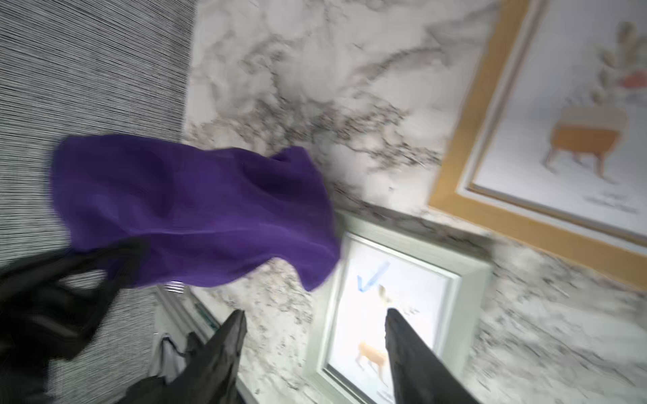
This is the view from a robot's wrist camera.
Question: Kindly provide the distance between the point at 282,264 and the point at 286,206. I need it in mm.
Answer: 170 mm

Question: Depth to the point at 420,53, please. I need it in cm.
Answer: 22.4 cm

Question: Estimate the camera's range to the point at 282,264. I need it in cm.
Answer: 34.1 cm

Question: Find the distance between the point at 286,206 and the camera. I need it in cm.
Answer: 19.7 cm

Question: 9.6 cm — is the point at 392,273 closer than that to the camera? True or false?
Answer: false

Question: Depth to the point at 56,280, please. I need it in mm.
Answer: 163 mm

